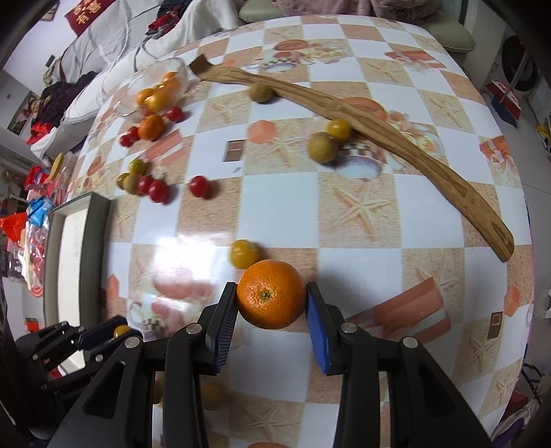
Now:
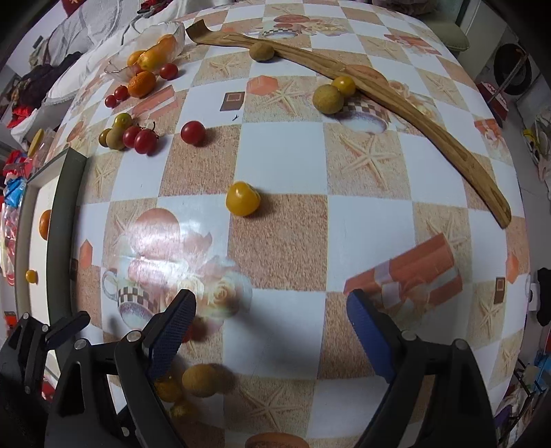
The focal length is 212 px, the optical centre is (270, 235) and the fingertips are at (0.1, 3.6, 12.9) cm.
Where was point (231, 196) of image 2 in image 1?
[233, 254]
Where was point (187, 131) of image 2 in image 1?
[194, 185]
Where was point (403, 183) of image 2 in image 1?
[394, 231]
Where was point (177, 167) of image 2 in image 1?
[188, 219]
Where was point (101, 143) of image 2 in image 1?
[119, 186]
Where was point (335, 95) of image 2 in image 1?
[327, 146]
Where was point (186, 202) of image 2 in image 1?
[196, 252]
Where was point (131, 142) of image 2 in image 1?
[146, 190]
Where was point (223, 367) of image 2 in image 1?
[228, 387]
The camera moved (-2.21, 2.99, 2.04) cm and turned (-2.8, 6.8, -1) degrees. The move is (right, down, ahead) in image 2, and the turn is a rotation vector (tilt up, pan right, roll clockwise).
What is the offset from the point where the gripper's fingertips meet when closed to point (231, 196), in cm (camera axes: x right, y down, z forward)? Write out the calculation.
Same point in image 1: (233, 254)
Lens distortion: small
Corrected for the turn = (233, 254) rotated by (2.8, -6.8, 1) degrees = (206, 243)
Shift in y = 243 - 196 = 47 px
Pixels from centre = 243 - 235 = 8 px
Depth = (focal length × move down - pixels from centre × move ahead) / shift = (212 × 2.99 - 8 × 2.04) / 47 = (633.88 - 16.32) / 47 = 617.56 / 47 = 13.1 cm
Right of the camera = (x - centre x) × depth / focal length = (231 - 270) × 13.1 / 212 = -2.4 cm
Down from the camera = (y - centre y) × depth / focal length = (196 - 235) × 13.1 / 212 = -2.4 cm
Offset = (right, down, depth) - fingertips = (-2.4, -2.4, 13.1) - (0.1, 3.6, 12.9) = (-2.5, -6.0, 0.2) cm
Between the fingers? no
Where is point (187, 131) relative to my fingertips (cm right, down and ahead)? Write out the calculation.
Same point in image 1: (194, 185)
Lens distortion: too large to triangulate
Depth by eye ≈ 14.5 cm
Right of the camera ≈ -6.6 cm
Down from the camera ≈ -8.3 cm
Offset = (right, down, depth) - fingertips = (-6.6, -8.3, 14.5) - (0.1, 3.6, 12.9) = (-6.7, -11.9, 1.6) cm
Between the fingers? no
